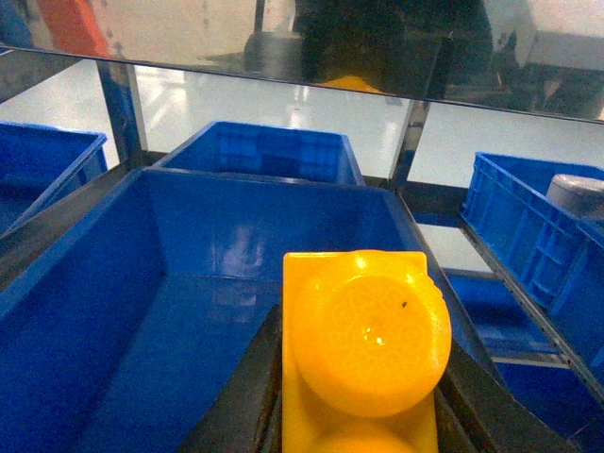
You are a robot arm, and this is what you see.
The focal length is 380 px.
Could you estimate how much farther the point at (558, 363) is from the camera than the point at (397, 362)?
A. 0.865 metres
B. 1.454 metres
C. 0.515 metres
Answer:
C
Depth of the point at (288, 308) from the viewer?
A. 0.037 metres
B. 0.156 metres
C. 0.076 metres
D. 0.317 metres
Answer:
C
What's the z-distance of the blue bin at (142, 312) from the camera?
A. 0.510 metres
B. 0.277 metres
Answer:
A
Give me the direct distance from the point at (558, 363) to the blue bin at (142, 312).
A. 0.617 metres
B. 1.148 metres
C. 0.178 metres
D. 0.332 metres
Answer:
A
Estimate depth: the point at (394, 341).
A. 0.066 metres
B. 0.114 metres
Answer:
A
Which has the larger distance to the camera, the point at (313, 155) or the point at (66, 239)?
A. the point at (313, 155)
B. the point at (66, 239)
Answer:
A
